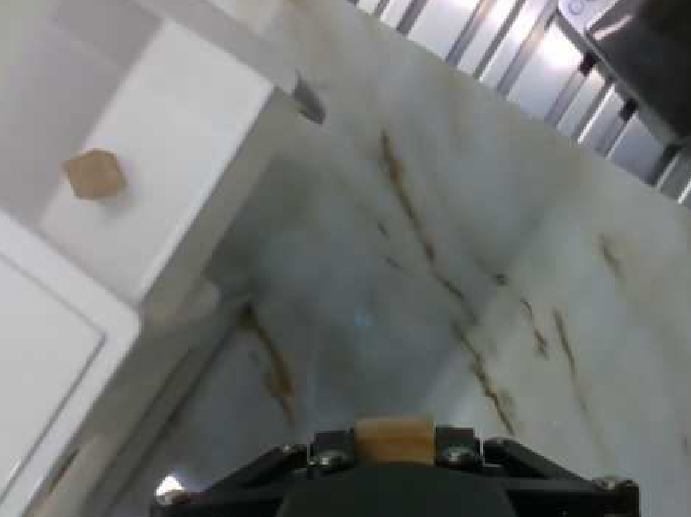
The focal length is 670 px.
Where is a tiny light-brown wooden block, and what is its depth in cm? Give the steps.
Position in the image: (94, 172)
Opposite edges: (85, 152), (103, 196)
Size in the image = sqrt((103 - 85)^2 + (196 - 152)^2) = 48 px
Actual size: about 2.3 cm
Distance = focal length * actual size / size in the image = 670 * 2.3 / 48 = 32.1 cm
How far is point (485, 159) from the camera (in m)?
0.455
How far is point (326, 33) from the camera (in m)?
0.452
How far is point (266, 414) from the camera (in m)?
0.468
